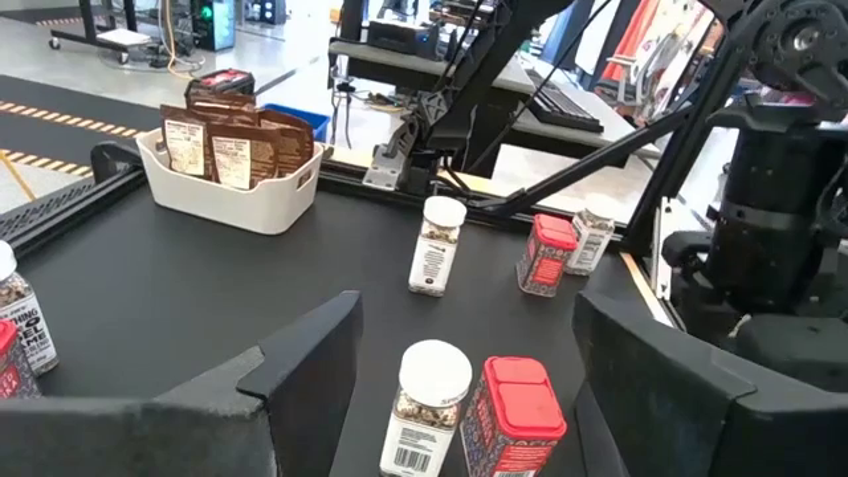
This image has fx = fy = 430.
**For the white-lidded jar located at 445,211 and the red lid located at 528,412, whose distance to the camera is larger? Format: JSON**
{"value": "white-lidded jar"}

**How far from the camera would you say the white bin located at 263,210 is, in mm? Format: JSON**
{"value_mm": 509}

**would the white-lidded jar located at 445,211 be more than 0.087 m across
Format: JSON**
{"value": false}

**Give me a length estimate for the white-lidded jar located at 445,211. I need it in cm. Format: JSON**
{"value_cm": 11.1}

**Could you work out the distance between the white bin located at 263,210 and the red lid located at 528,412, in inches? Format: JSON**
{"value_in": 14.8}

